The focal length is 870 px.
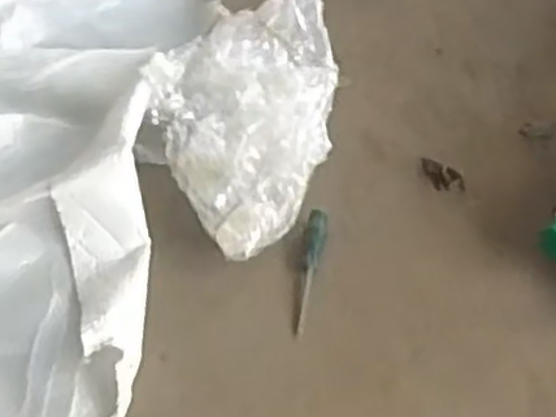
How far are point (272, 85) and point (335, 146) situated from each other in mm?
139

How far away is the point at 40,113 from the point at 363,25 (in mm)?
585

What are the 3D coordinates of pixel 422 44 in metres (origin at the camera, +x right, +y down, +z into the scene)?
(0.246, -0.280, 1.475)

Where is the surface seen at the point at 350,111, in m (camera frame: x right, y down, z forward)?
(0.106, -0.144, 1.278)

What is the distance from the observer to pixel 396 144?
1266 millimetres

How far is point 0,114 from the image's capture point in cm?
130.2

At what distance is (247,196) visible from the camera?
113.5cm

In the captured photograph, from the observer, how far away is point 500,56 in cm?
148.0

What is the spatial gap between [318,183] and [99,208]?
0.986ft

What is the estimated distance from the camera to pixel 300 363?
1.01 meters

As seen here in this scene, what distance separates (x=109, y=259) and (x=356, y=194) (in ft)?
1.12

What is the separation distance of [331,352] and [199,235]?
0.804ft

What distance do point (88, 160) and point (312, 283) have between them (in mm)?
337

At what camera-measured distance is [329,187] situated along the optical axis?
1.20 m

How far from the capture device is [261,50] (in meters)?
1.42

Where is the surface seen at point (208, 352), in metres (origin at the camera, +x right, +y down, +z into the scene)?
(-0.082, 0.169, 1.027)

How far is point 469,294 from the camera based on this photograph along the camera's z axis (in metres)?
1.08

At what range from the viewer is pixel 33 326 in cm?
104.9
